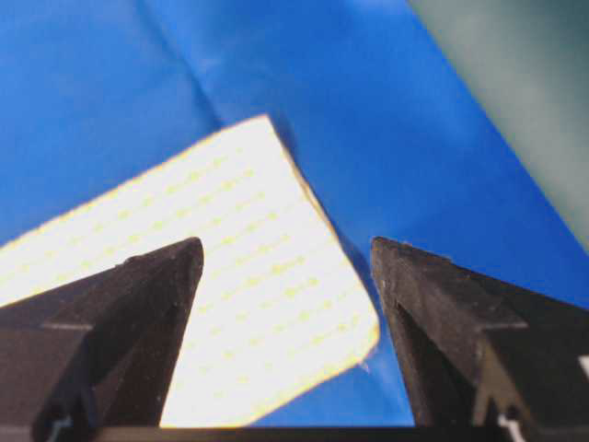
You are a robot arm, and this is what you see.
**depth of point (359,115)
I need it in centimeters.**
approx. 32.5 cm

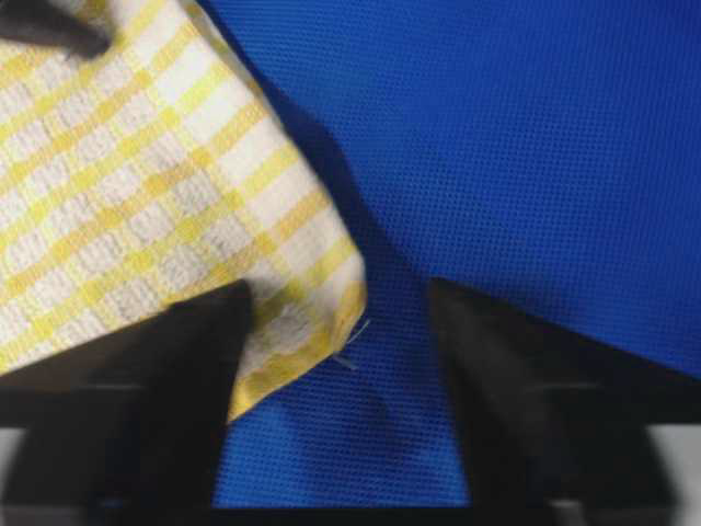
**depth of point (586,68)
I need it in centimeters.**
approx. 17.5 cm

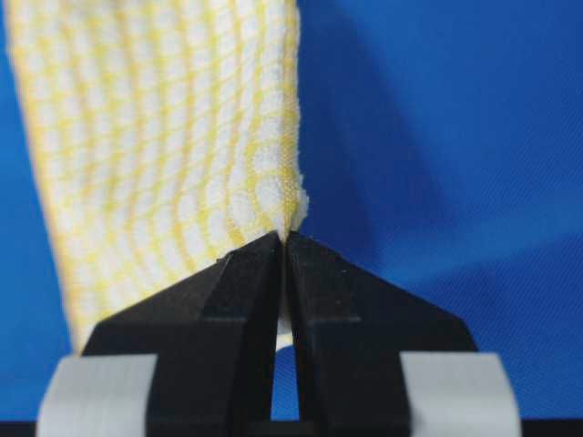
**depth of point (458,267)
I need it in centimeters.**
approx. 22.7 cm

